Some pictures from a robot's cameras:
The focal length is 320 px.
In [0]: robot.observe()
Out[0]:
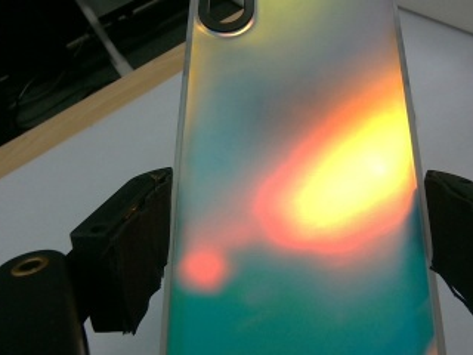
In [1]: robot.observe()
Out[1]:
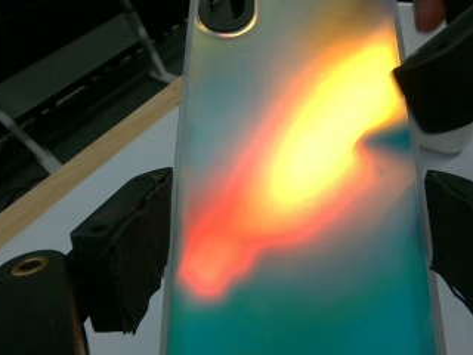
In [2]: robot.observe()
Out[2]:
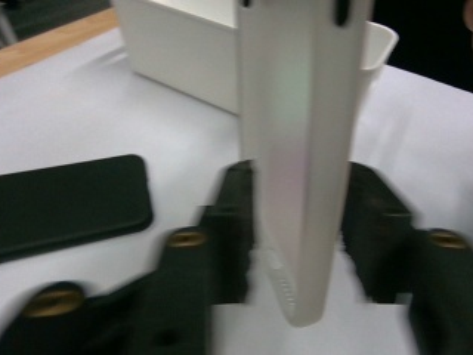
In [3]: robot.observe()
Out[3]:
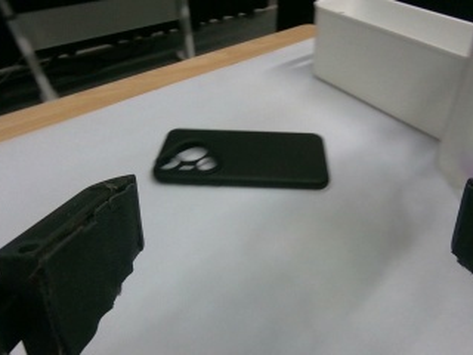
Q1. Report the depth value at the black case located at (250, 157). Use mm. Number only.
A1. 310

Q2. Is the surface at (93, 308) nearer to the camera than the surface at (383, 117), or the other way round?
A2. surface at (93, 308)

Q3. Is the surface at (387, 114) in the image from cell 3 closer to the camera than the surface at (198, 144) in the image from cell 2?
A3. No

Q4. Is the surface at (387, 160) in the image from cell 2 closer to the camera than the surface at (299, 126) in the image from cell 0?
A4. No

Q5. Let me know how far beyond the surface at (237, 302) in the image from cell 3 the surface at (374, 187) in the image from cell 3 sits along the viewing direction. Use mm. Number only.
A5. 71

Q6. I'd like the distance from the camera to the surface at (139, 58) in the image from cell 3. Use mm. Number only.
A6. 1984

